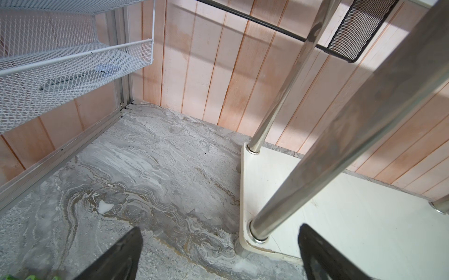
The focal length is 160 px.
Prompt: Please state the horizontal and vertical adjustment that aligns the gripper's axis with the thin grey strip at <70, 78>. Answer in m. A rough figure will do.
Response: 0.20 to the left / 0.07 up

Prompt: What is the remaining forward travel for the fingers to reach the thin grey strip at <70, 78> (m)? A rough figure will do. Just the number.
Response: 0.16

